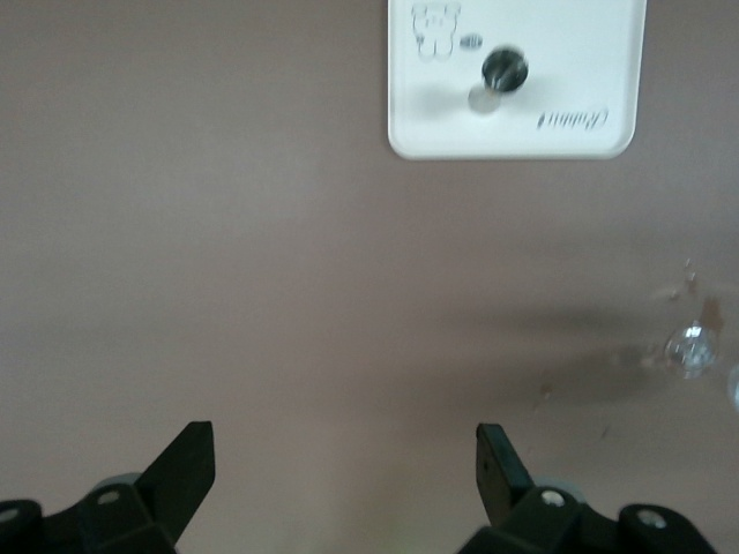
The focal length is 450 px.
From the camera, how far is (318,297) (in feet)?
2.032

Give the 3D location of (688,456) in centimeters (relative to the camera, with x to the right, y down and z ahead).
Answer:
(45.2, 25.0, 63.5)

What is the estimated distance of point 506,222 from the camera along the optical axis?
590 millimetres

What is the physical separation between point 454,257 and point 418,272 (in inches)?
2.04

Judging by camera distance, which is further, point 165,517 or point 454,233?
point 454,233

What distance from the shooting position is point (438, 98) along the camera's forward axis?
566 millimetres

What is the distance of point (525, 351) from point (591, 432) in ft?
0.514

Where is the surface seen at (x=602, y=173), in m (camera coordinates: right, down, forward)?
(0.295, -0.140, 0.573)

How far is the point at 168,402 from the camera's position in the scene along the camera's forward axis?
0.656 meters

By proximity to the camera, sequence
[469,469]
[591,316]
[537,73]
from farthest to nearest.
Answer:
[469,469] > [591,316] > [537,73]

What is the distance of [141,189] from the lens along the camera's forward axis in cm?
60.3

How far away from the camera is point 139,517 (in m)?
0.097

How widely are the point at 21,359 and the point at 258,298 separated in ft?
1.217

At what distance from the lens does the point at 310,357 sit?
635mm

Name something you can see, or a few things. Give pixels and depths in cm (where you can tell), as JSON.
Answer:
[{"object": "glass", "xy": [694, 345]}, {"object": "tray", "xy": [579, 68], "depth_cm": 55.2}]

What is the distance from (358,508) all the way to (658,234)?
22.62 inches

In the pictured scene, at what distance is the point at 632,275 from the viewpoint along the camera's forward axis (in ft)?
1.950

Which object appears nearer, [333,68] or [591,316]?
[333,68]
